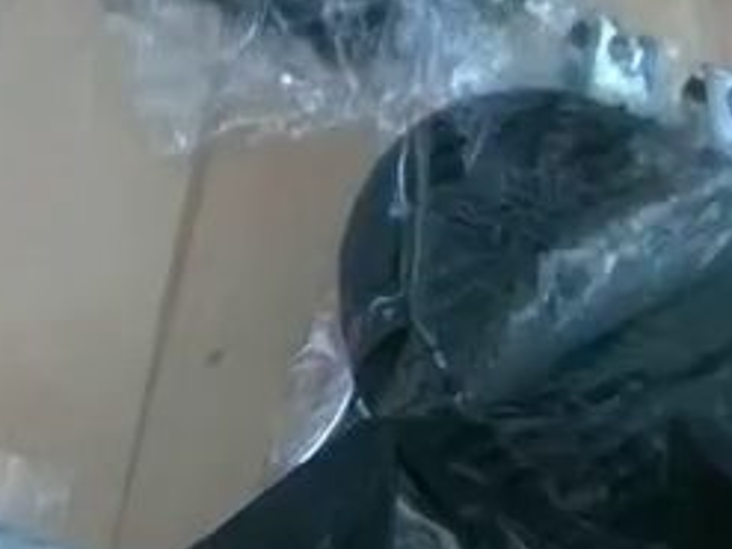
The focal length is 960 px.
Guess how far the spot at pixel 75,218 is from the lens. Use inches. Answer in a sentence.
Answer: Its depth is about 5.3 inches.
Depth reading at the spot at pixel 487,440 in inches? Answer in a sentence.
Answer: The spot at pixel 487,440 sits about 4.3 inches away.
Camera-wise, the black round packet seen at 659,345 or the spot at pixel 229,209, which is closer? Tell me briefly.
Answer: The black round packet seen at 659,345, it seems.
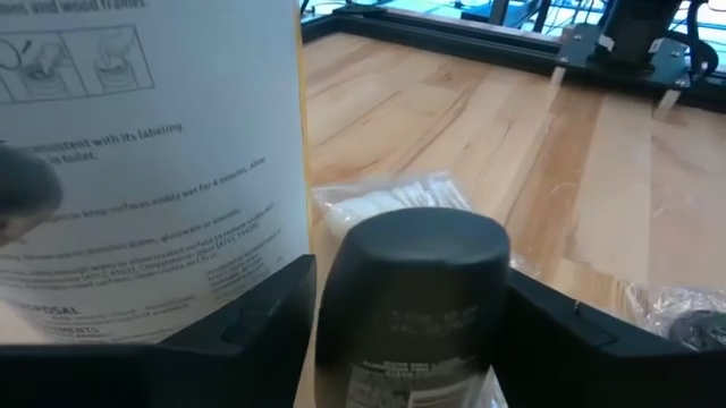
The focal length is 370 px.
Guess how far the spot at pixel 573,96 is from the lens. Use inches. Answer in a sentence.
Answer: Its depth is about 15.1 inches.
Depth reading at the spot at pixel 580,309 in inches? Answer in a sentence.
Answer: The spot at pixel 580,309 sits about 2.8 inches away.
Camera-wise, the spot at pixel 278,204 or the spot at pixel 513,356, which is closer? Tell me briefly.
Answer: The spot at pixel 513,356, it seems.
